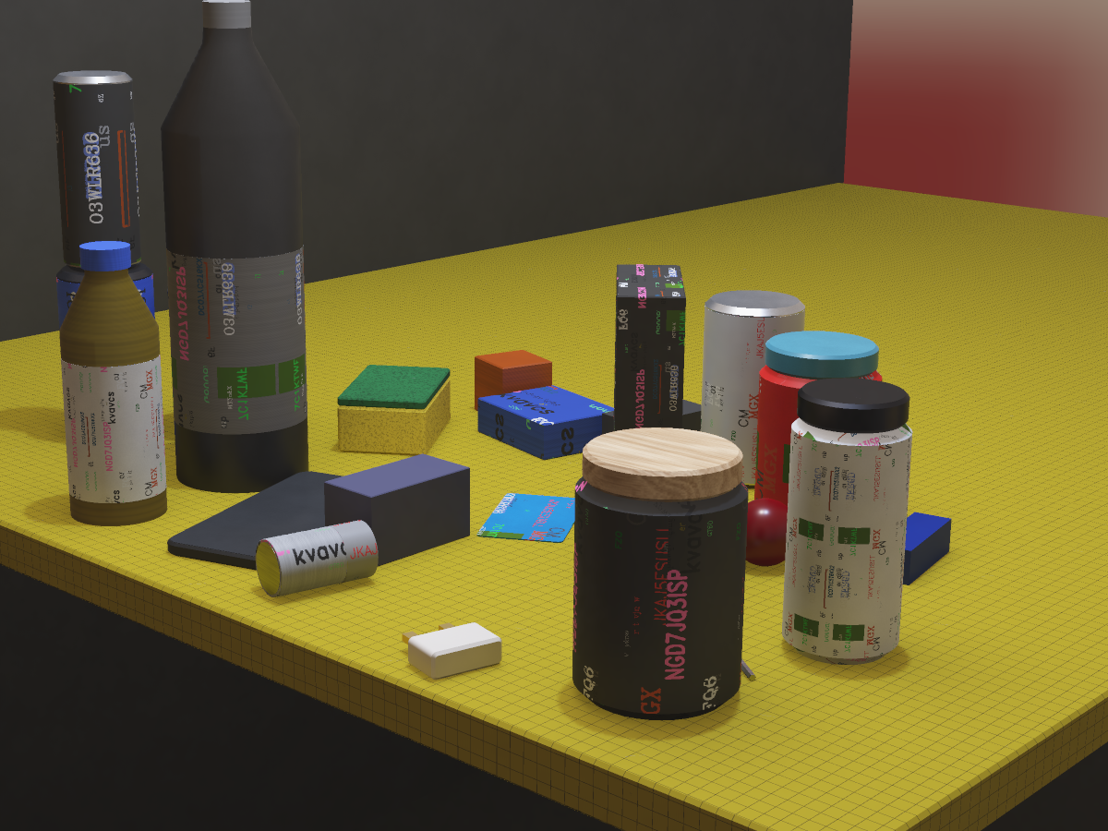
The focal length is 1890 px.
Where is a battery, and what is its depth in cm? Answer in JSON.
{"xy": [316, 558], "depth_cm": 104.5}
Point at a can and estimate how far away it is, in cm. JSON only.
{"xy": [96, 161], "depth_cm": 128.0}
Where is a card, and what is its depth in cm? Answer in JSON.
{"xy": [531, 518], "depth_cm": 118.3}
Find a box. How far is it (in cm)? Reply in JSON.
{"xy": [542, 420], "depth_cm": 130.7}
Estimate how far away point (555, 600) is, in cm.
105.0
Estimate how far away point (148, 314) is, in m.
1.154
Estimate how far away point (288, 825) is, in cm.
199.8
